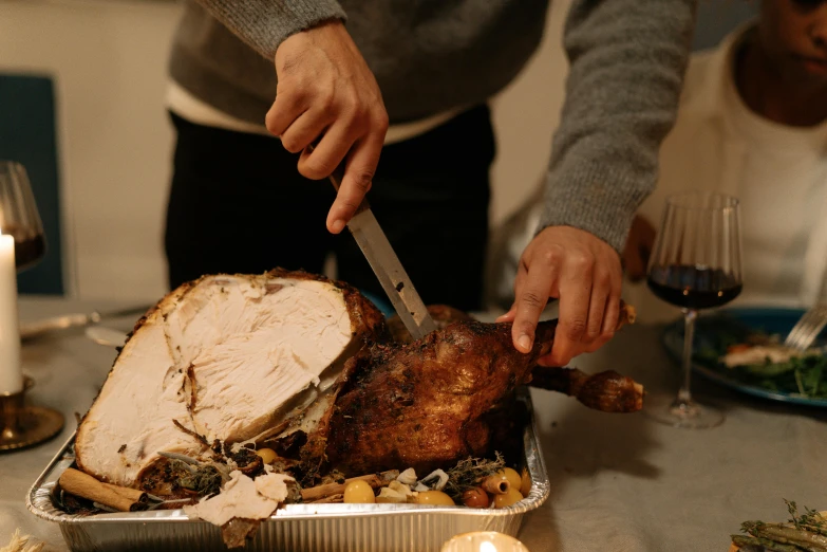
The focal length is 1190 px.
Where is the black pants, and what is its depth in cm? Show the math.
Pixel: (292, 208)
Endpoints: (168, 205), (485, 212)
Size in the image = √((485 - 168)² + (212 - 205)²) = 317 px
Real size ≈ 35.1 cm
Depth = focal length × real size / size in the image = 1190 × 35.1 / 317 = 131.8 cm
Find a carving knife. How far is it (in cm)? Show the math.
Pixel: (387, 267)
Endpoints: (334, 171), (425, 334)
Size in the image = √((425 - 334)² + (334 - 171)²) = 187 px
Real size ≈ 14.8 cm
Depth = focal length × real size / size in the image = 1190 × 14.8 / 187 = 94.2 cm
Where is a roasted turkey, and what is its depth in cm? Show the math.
Pixel: (312, 381)
Endpoints: (105, 385), (637, 385)
Size in the image = 637 - 105 = 532 px
Real size ≈ 41.5 cm
Depth = focal length × real size / size in the image = 1190 × 41.5 / 532 = 92.8 cm
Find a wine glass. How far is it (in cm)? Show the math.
Pixel: (695, 280)
Endpoints: (682, 426), (703, 191)
Size in the image = √((703 - 682)² + (426 - 191)²) = 236 px
Real size ≈ 21.0 cm
Depth = focal length × real size / size in the image = 1190 × 21.0 / 236 = 105.9 cm
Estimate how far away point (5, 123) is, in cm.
174.2
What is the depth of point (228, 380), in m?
0.942
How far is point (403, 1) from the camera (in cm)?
114.5
